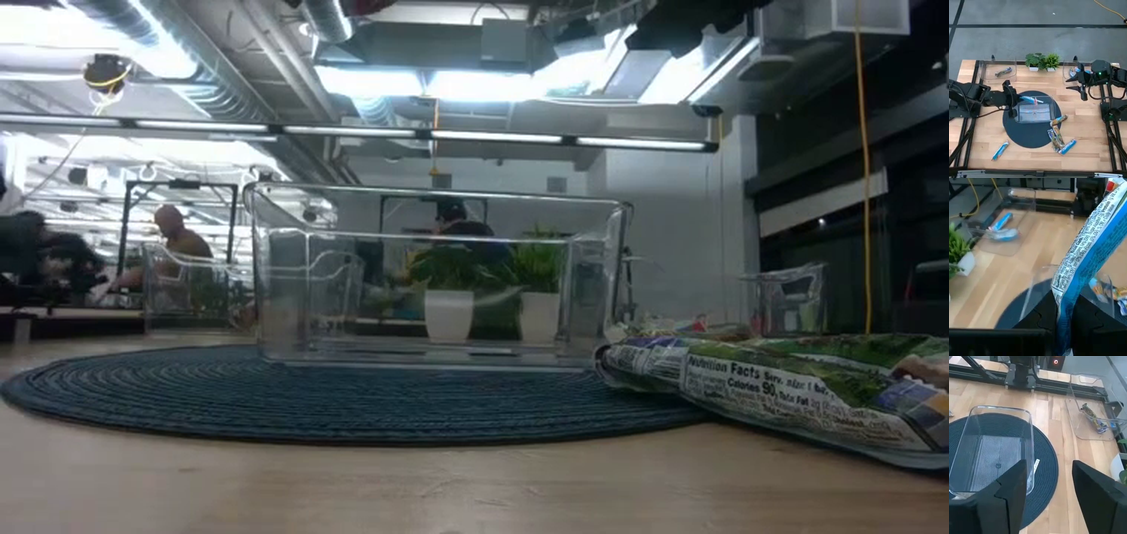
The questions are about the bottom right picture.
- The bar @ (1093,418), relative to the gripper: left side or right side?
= right
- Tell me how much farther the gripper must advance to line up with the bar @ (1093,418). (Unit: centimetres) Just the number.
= 37.8
